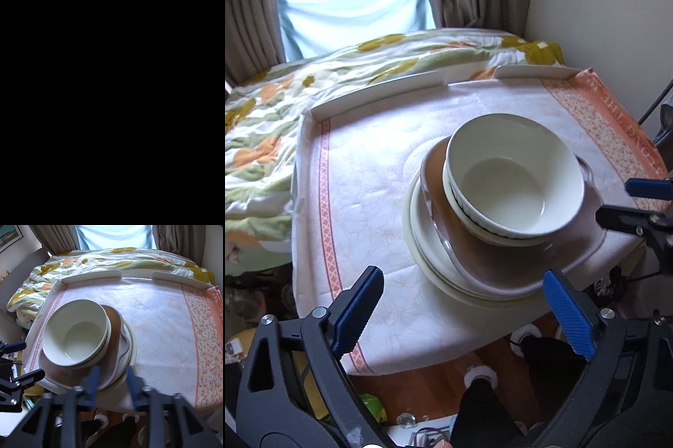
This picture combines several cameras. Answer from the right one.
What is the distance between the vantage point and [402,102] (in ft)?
1.121

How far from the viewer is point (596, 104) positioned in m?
0.366

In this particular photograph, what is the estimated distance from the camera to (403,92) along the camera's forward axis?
35.6 cm

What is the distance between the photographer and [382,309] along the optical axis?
0.685 feet

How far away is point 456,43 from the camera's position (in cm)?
77.7

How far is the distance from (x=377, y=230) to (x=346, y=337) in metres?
0.181

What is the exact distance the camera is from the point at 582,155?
293 mm

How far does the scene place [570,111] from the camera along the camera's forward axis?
0.341 meters

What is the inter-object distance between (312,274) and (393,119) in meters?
0.272

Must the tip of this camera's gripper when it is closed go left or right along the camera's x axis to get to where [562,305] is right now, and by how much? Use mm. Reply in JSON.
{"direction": "right", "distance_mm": 45}

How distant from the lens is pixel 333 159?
28.8cm

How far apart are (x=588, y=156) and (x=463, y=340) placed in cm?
33.7

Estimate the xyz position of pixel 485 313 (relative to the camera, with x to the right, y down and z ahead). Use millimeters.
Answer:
(37, 94, 206)

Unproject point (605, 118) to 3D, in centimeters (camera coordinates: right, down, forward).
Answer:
(35.8, -23.8, 34.3)

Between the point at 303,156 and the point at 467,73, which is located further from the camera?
the point at 467,73

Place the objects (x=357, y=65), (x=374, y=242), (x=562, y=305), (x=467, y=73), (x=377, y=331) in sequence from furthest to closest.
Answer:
(x=357, y=65) → (x=467, y=73) → (x=374, y=242) → (x=377, y=331) → (x=562, y=305)

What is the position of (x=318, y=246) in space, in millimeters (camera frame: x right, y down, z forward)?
(-168, 31, 235)

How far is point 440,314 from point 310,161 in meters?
0.299

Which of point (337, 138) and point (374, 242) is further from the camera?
point (337, 138)

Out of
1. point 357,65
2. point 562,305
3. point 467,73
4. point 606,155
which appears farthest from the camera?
point 357,65

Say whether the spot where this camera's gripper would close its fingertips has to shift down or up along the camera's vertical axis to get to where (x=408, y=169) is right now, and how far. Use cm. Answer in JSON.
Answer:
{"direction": "up", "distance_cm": 10.0}

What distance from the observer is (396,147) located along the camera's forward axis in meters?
0.298

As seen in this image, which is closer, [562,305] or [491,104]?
[562,305]

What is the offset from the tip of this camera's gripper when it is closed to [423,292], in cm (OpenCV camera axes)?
(-3.6, 4.7, 8.5)

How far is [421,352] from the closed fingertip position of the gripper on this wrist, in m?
0.130

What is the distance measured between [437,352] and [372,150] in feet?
0.937

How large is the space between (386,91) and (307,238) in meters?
0.304
